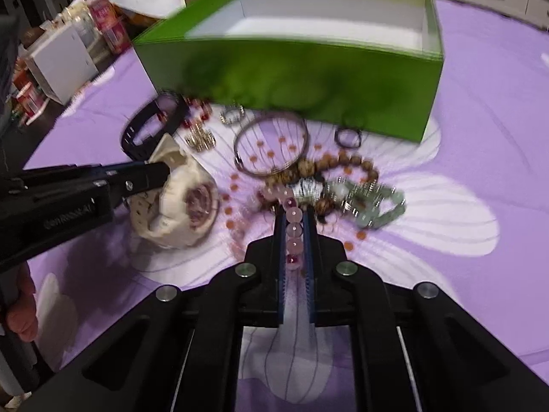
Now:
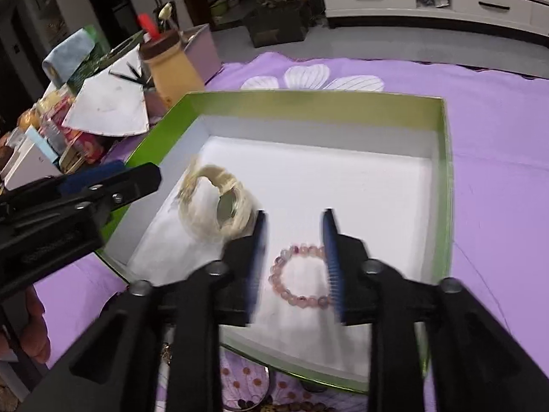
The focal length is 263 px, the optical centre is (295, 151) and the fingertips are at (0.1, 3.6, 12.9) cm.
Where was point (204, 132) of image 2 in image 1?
[239, 13]
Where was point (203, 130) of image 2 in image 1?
[238, 11]
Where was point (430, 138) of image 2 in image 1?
[421, 13]
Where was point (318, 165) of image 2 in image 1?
[332, 28]
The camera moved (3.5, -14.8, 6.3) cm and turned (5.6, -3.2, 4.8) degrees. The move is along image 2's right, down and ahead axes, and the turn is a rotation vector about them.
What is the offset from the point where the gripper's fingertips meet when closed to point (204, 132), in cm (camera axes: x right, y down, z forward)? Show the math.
In image 1: (239, 13)
Lens distortion: too large to triangulate
Estimated depth: about 32.6 cm
Right of the camera: about -11.8 cm
Down from the camera: about -2.4 cm
Offset = (right, down, depth) - fingertips = (-11.8, -2.4, 32.6) - (0.1, 3.6, 12.9) = (-11.9, -6.0, 19.7) cm
Between the fingers? no
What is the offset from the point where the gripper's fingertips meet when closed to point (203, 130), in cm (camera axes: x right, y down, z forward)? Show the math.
In image 1: (238, 11)
Lens distortion: too large to triangulate
Estimated depth: about 32.2 cm
Right of the camera: about -11.8 cm
Down from the camera: about -2.6 cm
Offset = (right, down, depth) - fingertips = (-11.8, -2.6, 32.2) - (0.1, 3.6, 12.9) = (-11.9, -6.2, 19.3) cm
Between the fingers? no
